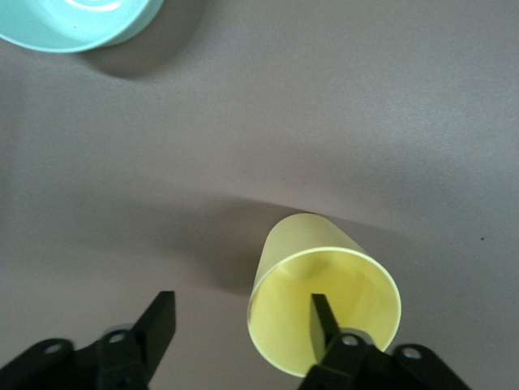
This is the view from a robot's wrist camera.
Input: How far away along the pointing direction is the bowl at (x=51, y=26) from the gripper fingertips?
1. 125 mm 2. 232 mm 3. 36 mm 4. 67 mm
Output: 3.
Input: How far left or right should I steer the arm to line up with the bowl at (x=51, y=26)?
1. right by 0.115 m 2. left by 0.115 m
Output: 2.
